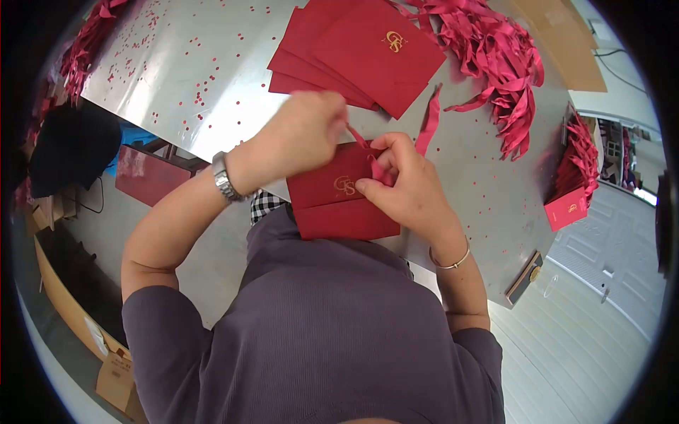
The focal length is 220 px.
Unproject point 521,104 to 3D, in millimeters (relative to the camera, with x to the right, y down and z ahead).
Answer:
(307, -205, 231)

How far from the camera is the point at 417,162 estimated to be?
20.8 centimetres

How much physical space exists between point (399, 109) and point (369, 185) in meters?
0.108

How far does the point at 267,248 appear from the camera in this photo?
11.80 inches

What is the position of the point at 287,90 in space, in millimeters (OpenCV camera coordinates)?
(-68, -162, 222)

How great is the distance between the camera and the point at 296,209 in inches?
10.83

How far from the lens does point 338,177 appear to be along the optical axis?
0.857 feet

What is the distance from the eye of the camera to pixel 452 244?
22.6 cm

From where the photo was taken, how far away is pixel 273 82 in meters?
0.215

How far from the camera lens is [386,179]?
0.249 metres

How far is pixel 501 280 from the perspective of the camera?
0.417m

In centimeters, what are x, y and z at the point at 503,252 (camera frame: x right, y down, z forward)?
(36.1, 6.6, 38.6)

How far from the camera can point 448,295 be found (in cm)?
28.4
